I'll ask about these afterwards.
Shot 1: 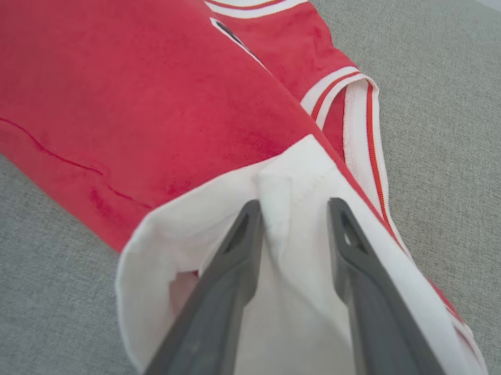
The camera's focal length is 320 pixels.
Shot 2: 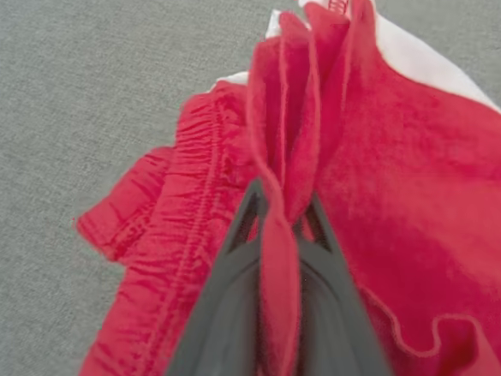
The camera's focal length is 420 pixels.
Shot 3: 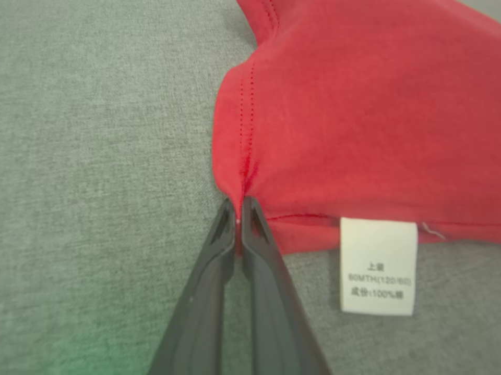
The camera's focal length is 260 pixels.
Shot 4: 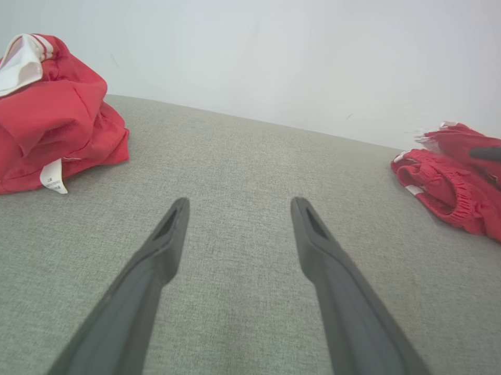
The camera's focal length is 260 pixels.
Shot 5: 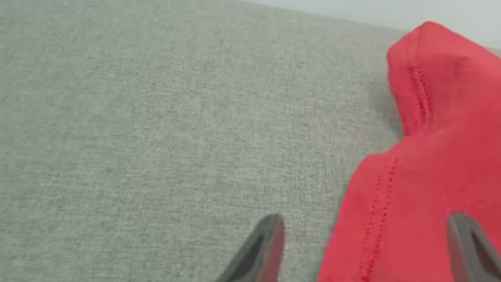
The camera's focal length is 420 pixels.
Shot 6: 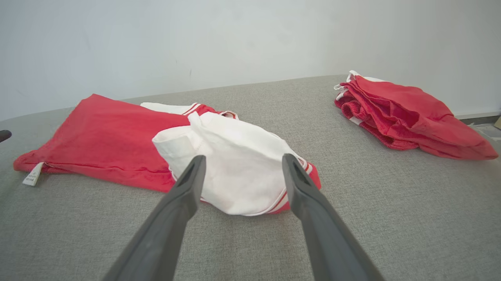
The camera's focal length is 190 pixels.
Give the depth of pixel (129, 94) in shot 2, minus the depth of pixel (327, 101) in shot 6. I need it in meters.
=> -0.149 m
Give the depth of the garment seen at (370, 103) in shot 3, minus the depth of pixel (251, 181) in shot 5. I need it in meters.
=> -0.056 m
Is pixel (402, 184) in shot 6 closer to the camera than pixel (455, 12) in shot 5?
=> yes
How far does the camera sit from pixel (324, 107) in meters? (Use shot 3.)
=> 0.114 m
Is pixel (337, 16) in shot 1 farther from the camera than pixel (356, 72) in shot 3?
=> yes
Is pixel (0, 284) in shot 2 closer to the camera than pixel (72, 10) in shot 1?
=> no
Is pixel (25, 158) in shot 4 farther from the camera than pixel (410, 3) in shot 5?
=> no
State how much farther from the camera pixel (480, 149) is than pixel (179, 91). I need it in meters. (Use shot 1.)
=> 0.043 m
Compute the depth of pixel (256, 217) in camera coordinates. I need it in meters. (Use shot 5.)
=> 0.155 m
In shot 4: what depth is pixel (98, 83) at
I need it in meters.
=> 0.257 m
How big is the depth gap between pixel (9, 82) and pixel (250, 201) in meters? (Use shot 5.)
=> 0.048 m
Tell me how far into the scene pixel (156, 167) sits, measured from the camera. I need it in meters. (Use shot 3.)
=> 0.104 m
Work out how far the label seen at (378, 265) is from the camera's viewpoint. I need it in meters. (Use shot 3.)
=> 0.090 m
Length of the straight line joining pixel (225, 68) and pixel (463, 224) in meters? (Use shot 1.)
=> 0.154 m
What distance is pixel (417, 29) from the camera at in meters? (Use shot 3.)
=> 0.119 m
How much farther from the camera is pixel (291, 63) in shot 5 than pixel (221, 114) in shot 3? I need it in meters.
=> 0.121 m
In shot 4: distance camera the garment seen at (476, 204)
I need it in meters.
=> 0.264 m
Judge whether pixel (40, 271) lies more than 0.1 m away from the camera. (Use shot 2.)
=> yes
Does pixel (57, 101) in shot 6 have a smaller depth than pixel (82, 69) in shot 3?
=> no
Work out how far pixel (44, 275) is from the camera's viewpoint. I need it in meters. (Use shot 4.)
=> 0.162 m
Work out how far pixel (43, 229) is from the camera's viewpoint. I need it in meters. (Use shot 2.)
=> 0.175 m
